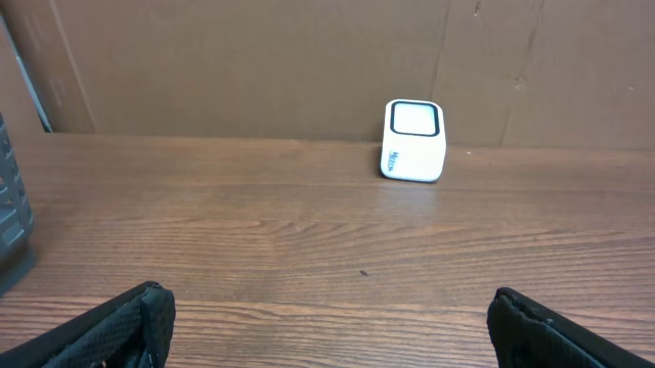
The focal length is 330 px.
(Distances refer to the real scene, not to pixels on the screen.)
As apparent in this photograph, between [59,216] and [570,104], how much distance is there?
31.36 inches

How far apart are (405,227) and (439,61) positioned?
315mm

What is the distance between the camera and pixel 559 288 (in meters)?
0.321

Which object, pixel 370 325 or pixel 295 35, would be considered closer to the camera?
pixel 370 325

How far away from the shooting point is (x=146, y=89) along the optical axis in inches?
24.56

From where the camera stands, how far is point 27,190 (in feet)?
1.473

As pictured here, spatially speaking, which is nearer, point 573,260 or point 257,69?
point 573,260

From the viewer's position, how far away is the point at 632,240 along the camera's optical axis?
1.270 feet

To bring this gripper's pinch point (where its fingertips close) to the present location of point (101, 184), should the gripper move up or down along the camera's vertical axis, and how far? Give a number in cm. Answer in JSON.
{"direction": "up", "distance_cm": 3.5}

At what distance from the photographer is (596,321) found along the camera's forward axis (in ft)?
0.949

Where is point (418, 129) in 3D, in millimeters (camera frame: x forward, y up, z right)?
(492, 83, 132)

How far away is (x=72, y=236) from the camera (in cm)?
37.0

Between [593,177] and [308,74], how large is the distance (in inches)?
19.44

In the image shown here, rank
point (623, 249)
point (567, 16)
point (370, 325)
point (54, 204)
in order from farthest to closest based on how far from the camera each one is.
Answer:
point (567, 16) > point (54, 204) > point (623, 249) > point (370, 325)

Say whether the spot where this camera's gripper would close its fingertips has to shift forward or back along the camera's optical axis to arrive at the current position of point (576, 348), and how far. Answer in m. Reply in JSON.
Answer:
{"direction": "back", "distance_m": 0.031}

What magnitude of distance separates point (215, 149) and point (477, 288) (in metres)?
0.454

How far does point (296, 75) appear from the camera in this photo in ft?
1.924

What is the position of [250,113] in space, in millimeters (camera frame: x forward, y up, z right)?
(629, 135, -148)

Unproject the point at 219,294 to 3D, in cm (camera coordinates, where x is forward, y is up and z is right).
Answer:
(30.5, -10.1, -10.0)

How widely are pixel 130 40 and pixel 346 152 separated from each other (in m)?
0.431

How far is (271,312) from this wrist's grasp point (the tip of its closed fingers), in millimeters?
215

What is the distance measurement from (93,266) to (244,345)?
0.615 ft

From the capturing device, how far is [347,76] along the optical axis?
58.0cm

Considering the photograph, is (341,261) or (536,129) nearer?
(341,261)

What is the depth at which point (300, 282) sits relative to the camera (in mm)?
320

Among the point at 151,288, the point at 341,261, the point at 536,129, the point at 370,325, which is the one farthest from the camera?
the point at 536,129

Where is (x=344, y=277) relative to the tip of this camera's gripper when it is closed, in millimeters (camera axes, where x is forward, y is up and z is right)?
(233, -57, 17)
